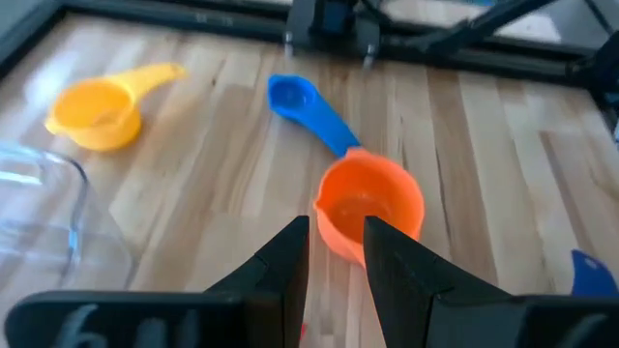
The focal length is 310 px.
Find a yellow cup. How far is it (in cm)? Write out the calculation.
Pixel: (98, 111)
Edges: (109, 74), (125, 145)
Size in the image = √((125 - 109)² + (145 - 74)²) = 73 px
Physical size ≈ 7.6 cm
Distance from the camera = focal length × physical size / size in the image = 310 × 7.6 / 73 = 32.3 cm
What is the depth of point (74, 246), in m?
0.26
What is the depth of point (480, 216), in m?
0.31
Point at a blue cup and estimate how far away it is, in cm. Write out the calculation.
Pixel: (309, 107)
Edges: (268, 80), (359, 143)
Size in the image = √((359 - 268)² + (143 - 80)²) = 111 px
Physical size ≈ 12.5 cm
Distance from the camera = focal length × physical size / size in the image = 310 × 12.5 / 111 = 34.9 cm
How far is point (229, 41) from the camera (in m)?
0.43
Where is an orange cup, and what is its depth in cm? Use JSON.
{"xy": [372, 207], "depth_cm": 30.2}
